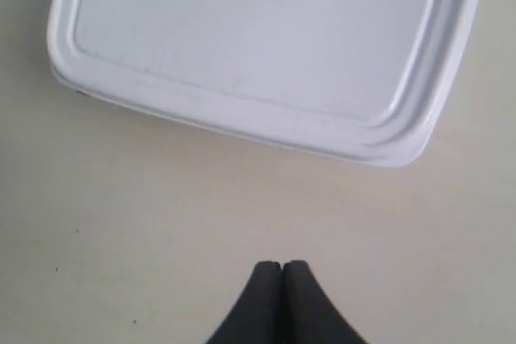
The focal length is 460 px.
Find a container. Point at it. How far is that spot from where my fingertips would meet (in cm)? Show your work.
Where the fingertips would meet: pixel (282, 296), depth ~ 12.0 cm
Container: pixel (260, 46), depth ~ 20.7 cm
Ahead = object depth - fingertip depth = 20.7 - 12.0 = 8.7 cm
Right of the fingertips ~ -0.9 cm
Down from the fingertips ~ -8.8 cm
Straight-line distance = sqrt(ahead**2 + right**2 + down**2) = sqrt(8.7**2 + (-0.9)**2 + (-8.8)**2) = 12.4 cm
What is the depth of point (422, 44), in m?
0.18
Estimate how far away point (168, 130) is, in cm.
28.1
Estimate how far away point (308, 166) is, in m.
0.25
